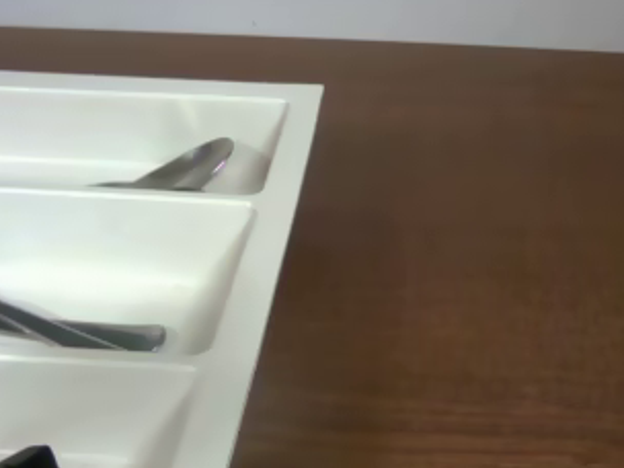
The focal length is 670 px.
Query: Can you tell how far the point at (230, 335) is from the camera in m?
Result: 0.258
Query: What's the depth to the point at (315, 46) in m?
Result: 0.577
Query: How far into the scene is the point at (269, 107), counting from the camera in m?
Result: 0.400
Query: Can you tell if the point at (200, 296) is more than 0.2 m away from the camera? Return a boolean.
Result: true
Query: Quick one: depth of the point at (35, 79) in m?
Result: 0.426
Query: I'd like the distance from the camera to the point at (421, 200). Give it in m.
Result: 0.399
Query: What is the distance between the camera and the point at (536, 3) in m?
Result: 0.552
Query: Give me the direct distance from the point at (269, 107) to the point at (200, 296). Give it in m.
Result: 0.125
